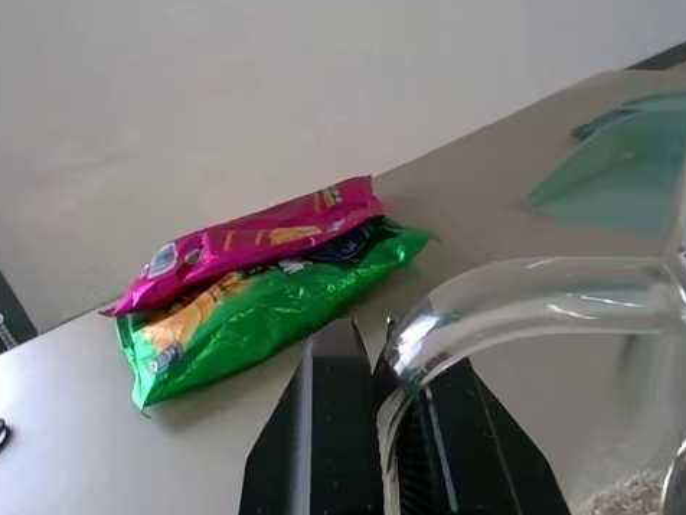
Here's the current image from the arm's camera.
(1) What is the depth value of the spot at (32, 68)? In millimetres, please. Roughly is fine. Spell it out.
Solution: four hundred ninety-nine millimetres
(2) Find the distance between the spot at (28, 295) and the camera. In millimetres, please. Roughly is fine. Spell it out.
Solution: five hundred forty-eight millimetres
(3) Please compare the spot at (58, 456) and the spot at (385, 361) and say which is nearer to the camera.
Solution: the spot at (385, 361)
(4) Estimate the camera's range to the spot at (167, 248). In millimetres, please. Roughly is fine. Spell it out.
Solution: three hundred ninety-eight millimetres
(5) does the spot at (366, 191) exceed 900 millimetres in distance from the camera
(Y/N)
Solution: N
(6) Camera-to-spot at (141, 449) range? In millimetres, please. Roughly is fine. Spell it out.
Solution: two hundred seventy-two millimetres
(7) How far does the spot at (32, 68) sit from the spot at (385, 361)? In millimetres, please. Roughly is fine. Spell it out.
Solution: five hundred thirty-seven millimetres
